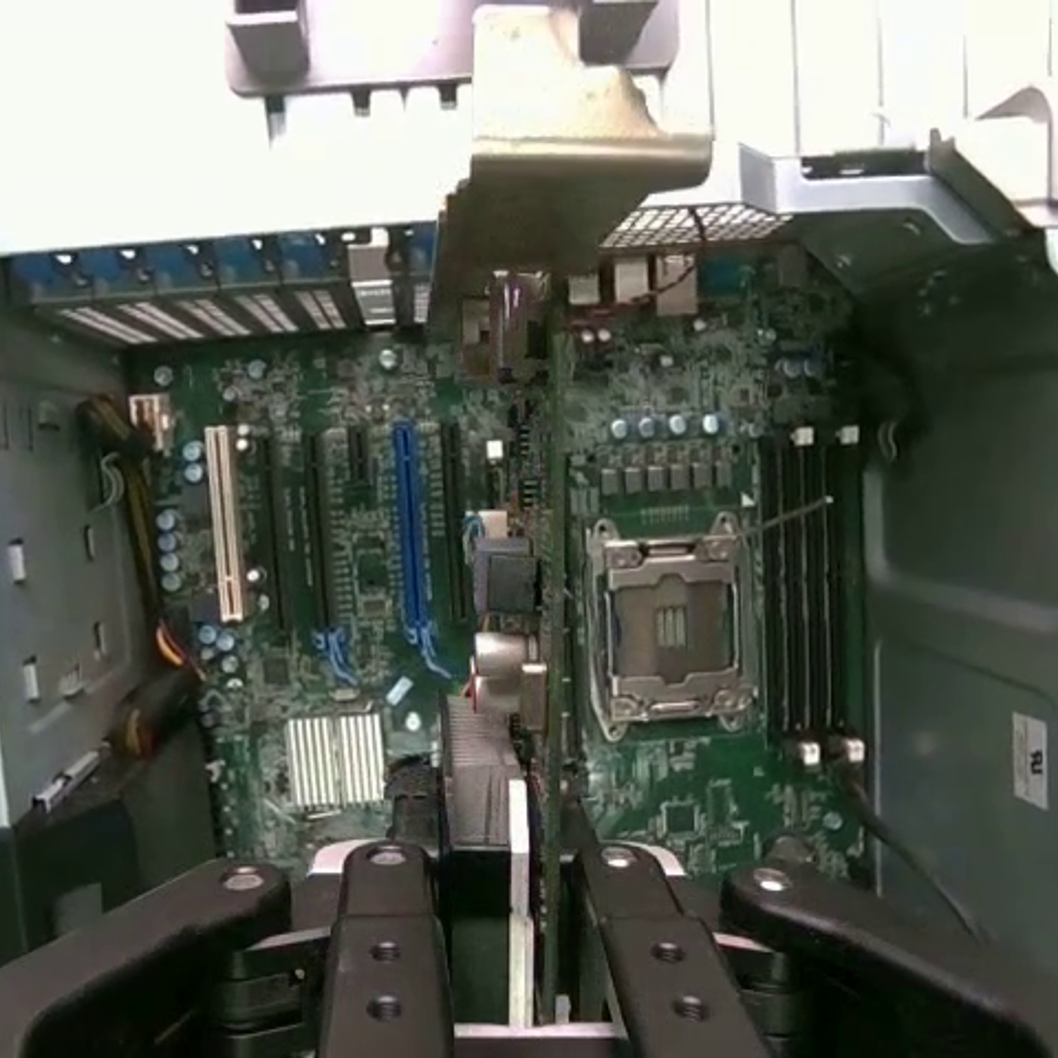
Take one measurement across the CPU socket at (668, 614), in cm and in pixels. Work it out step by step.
Physical span ≈ 8.3 cm
Endpoints: (663, 538), (676, 719)
Apparent span = sqrt((676 - 663)^2 + (719 - 538)^2) = 181 px
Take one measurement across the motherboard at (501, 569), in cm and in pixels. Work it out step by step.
Physical span ≈ 31.9 cm
Endpoints: (157, 579), (860, 559)
Apparent span = sqrt((860 - 157)^2 + (579 - 559)^2) = 703 px
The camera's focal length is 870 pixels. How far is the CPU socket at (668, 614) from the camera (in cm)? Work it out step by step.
Distance from the camera = focal length * physical span / apparent span = 870 * 8.3 / 181 = 39.9 cm
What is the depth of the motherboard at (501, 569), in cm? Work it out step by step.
Distance from the camera = focal length * physical span / apparent span = 870 * 31.9 / 703 = 39.5 cm
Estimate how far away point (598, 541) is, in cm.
39.3
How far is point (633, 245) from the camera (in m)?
0.344
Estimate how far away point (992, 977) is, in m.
0.082
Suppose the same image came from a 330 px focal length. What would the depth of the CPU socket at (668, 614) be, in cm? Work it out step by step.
Distance from the camera = focal length * physical span / apparent span = 330 * 8.3 / 181 = 15.1 cm
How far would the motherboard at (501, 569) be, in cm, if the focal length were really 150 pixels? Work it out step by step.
Distance from the camera = focal length * physical span / apparent span = 150 * 31.9 / 703 = 6.8 cm
